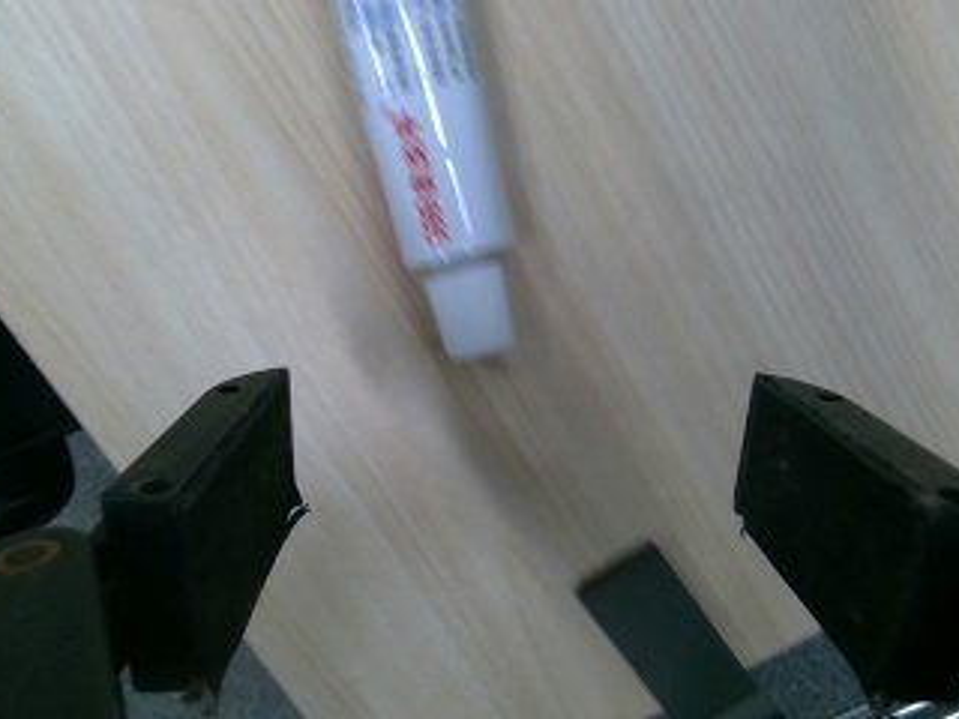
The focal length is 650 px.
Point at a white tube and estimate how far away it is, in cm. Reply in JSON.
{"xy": [412, 43], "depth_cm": 11.3}
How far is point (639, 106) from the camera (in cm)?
12.8
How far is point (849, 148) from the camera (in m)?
0.130
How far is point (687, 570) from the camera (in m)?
0.149
